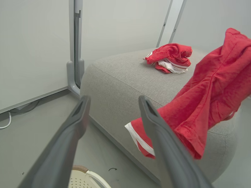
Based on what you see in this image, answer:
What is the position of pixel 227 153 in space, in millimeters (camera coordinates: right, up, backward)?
(234, -136, -299)

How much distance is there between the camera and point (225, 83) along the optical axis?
0.185m

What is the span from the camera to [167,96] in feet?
1.184

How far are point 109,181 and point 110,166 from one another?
54 mm

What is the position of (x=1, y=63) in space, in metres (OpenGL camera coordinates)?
(-0.492, 0.120, -0.460)

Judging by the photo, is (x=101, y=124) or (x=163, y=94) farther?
(x=101, y=124)

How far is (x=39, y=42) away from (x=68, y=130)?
0.635 metres

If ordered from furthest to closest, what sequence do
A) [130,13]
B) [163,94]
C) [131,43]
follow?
[131,43] → [130,13] → [163,94]

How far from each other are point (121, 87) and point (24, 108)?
60.3 cm

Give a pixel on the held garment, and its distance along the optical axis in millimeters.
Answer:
[213,91], 195 millimeters

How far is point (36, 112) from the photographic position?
2.193 ft

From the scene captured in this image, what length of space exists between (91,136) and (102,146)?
0.075 m

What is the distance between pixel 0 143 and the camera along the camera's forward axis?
491 millimetres

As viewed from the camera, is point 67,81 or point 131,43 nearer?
point 67,81

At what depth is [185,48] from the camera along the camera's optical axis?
1.411ft

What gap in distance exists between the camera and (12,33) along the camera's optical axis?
44.4cm

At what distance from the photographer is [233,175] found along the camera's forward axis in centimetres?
56.5

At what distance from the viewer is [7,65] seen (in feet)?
1.574
